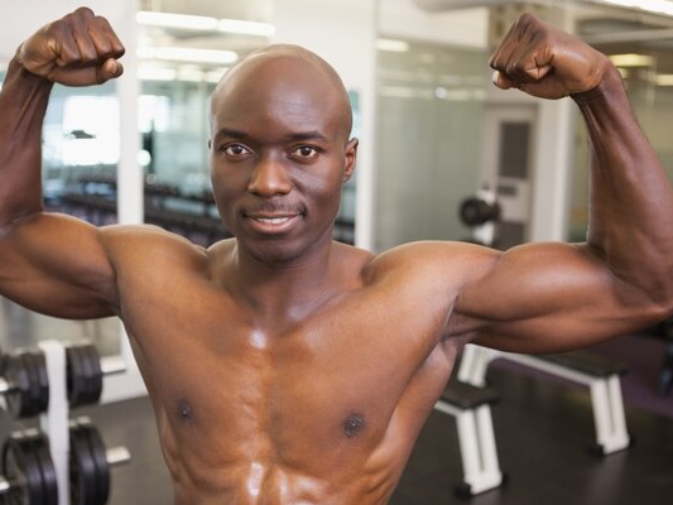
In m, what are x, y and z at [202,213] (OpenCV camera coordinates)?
(-1.21, -0.35, 6.88)

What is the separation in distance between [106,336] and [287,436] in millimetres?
3617

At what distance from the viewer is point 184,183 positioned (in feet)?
22.3

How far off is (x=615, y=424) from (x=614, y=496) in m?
0.66

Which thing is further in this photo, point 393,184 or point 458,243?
point 393,184

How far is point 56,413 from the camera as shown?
2492 millimetres

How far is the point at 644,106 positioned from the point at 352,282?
5815 mm

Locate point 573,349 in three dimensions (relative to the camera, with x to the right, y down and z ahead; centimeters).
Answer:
(33, 13, 106)

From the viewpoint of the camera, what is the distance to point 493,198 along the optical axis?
4928mm

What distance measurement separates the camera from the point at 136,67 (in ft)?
13.0

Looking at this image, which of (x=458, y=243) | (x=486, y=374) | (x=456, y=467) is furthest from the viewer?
(x=486, y=374)

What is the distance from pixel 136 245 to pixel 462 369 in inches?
147

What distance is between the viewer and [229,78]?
96 centimetres

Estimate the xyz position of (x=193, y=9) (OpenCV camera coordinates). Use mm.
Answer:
(-845, -1439, 4504)

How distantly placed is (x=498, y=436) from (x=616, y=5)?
92.8 inches

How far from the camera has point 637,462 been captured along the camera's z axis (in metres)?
3.71

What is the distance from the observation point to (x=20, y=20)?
3542 mm

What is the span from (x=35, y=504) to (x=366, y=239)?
3.30m

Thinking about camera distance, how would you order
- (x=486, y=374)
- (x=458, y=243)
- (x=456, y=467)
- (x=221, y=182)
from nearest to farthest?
(x=221, y=182), (x=458, y=243), (x=456, y=467), (x=486, y=374)

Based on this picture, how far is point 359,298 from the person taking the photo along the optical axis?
104 centimetres

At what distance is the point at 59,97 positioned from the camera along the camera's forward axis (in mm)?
3944

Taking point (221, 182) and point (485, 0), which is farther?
point (485, 0)

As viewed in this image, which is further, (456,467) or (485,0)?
(485,0)
